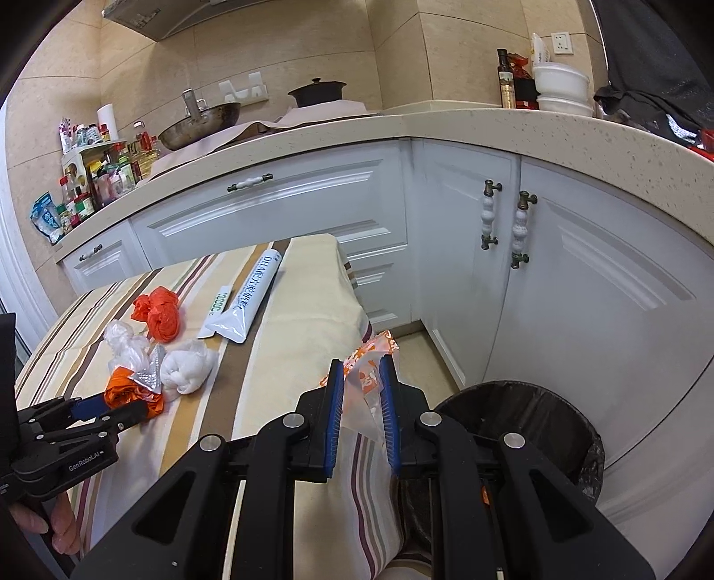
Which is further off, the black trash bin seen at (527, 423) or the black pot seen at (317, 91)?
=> the black pot
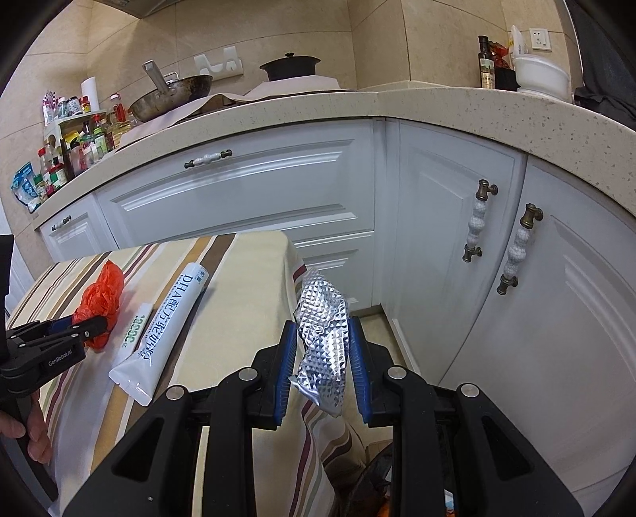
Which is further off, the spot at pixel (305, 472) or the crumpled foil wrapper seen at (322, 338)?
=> the spot at pixel (305, 472)
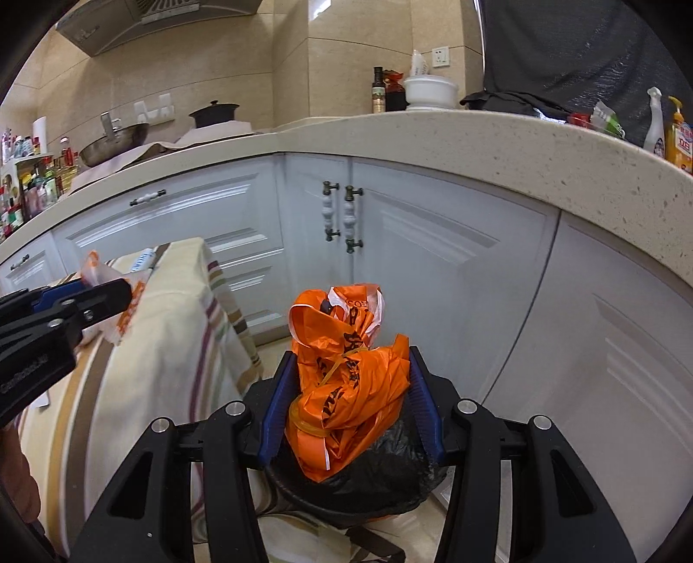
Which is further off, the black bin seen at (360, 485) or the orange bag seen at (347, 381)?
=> the black bin
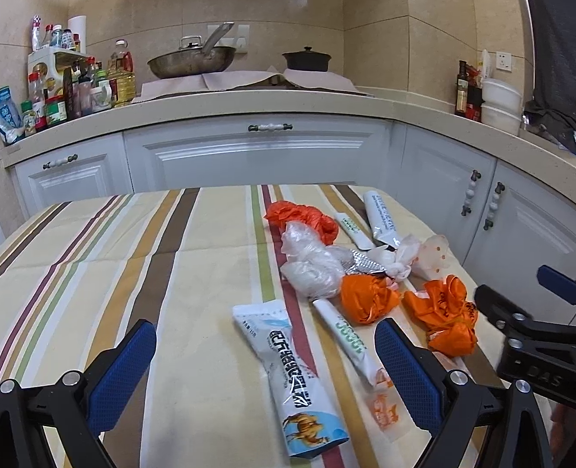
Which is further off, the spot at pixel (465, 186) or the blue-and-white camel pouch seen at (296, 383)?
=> the spot at pixel (465, 186)
